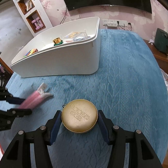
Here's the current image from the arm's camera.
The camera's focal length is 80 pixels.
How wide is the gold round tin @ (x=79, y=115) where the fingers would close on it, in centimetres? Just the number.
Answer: 4.7
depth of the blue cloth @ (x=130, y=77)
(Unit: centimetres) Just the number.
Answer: 13.9
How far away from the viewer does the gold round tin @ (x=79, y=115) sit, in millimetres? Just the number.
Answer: 96
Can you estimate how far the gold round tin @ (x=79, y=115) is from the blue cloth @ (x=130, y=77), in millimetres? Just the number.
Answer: 127
